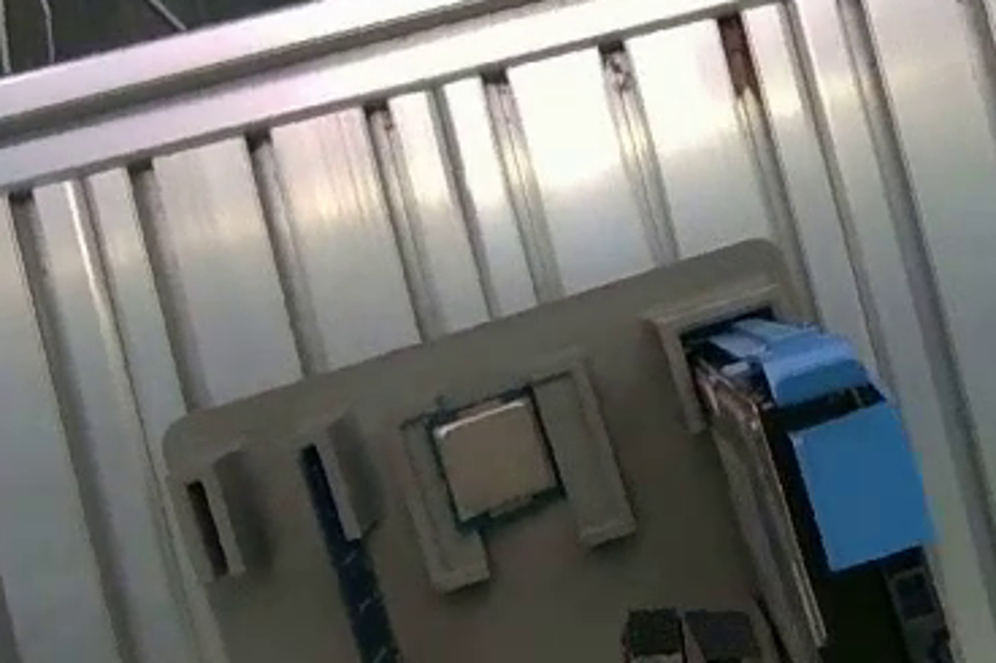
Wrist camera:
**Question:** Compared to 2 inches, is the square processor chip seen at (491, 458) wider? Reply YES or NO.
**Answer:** NO.

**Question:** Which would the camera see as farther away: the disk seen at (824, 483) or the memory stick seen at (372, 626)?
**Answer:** The memory stick.

